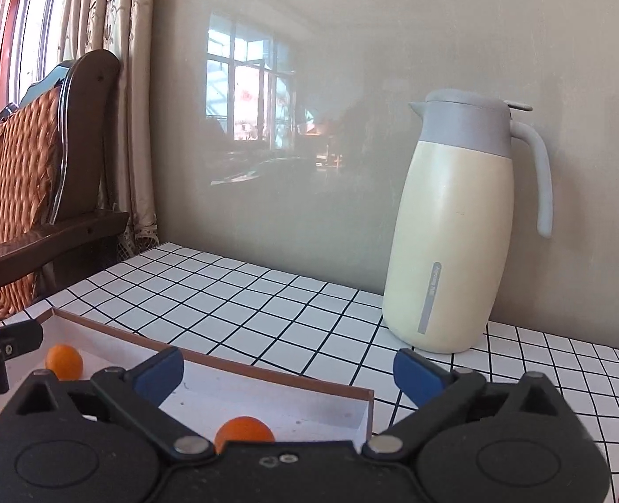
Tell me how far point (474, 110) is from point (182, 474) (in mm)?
328

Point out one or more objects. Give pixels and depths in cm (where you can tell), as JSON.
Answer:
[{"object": "orange", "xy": [244, 430]}, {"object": "grey lid", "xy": [466, 124], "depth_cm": 26.9}]

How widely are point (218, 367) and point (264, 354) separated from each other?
87 millimetres

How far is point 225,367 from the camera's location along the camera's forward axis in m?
0.240

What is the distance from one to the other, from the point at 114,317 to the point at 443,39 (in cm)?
56.5

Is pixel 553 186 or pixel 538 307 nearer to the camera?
pixel 553 186

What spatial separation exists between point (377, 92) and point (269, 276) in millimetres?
312

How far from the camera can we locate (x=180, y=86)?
0.540m

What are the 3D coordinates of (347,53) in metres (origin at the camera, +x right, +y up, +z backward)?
(0.058, 0.287, -0.415)

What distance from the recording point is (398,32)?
376 mm

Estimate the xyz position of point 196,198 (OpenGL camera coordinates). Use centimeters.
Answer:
(-21.1, 10.3, -59.5)

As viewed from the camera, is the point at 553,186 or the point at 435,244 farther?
the point at 553,186

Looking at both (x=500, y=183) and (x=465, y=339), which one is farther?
(x=465, y=339)

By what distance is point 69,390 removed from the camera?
6.4cm

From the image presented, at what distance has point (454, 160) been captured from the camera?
28.2 cm

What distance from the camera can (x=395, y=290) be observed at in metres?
0.352

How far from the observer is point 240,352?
1.058 feet

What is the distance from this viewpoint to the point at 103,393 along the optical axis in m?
0.066
